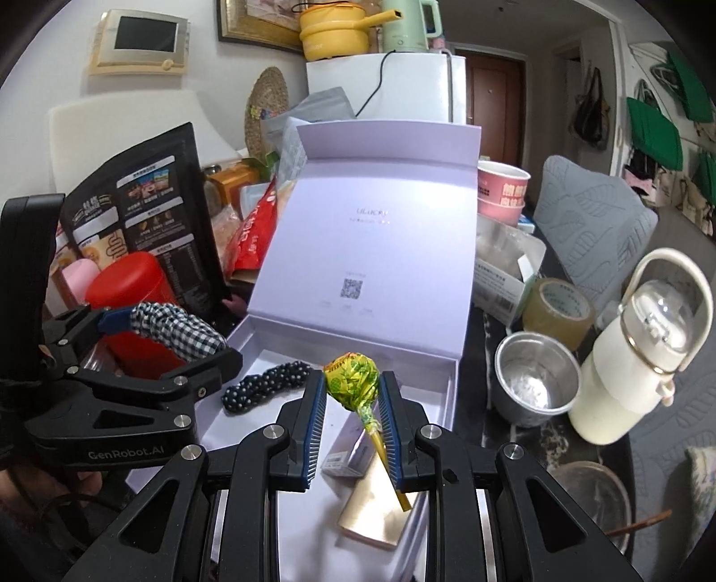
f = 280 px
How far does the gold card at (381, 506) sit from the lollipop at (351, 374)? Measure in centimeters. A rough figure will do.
11
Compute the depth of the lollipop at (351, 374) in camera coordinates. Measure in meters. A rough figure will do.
0.11
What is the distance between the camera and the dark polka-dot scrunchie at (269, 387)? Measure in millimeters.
254
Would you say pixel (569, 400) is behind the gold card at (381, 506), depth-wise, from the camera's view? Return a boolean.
true
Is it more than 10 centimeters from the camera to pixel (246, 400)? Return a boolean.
true
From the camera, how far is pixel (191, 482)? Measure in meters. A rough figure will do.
0.05
